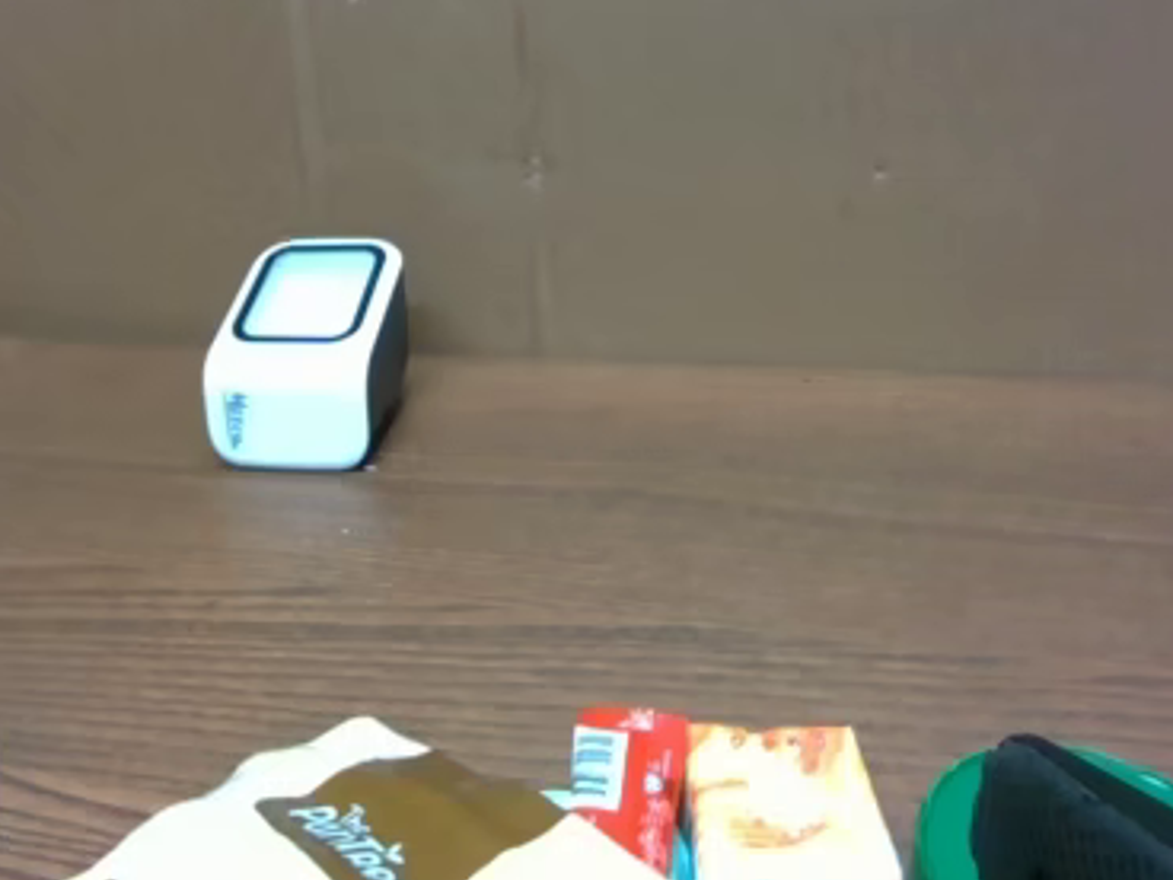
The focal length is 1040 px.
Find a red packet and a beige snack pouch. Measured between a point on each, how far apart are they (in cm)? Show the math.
Red packet: pixel (632, 744), depth ≈ 30.6 cm
Beige snack pouch: pixel (361, 868), depth ≈ 26.9 cm
Gap across the image ≈ 7.9 cm
Depth gap = 30.6 - 26.9 = 3.7 cm
Total distance = sqrt(gap across the image^2 + depth gap^2) = sqrt(7.9^2 + 3.7^2) = 8.7 cm
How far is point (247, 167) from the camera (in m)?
0.66
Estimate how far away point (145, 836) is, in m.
0.31
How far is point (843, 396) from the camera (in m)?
0.57
